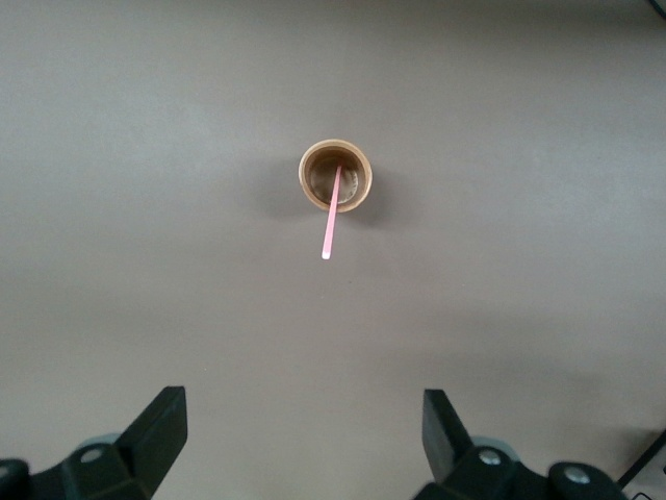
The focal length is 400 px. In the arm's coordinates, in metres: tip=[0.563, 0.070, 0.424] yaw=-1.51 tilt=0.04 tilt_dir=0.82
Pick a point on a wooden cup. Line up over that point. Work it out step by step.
Wooden cup: at (335, 175)
Going straight down, the gripper lands at: (333, 267)
Error right in the image: about 0.005 m
Error up in the image: about 0.131 m
Image right, in the arm's axes = (cos(yaw), sin(yaw)) = (cos(-1.51), sin(-1.51)) = (0.061, -0.998)
Image up, in the arm's axes = (-sin(yaw), cos(yaw)) = (0.998, 0.061)
Move = error right * image right + error up * image up = 0.005 * (0.061, -0.998) + 0.131 * (0.998, 0.061) = (0.131, 0.003) m
Goal = tip + move = (0.563, 0.070) + (0.131, 0.003) = (0.694, 0.073) m
Distance to move = sqrt(0.131^2 + 0.003^2) = 0.131 m
Lined up already (within 0.02 m)? 0.131 >= 0.02, so no
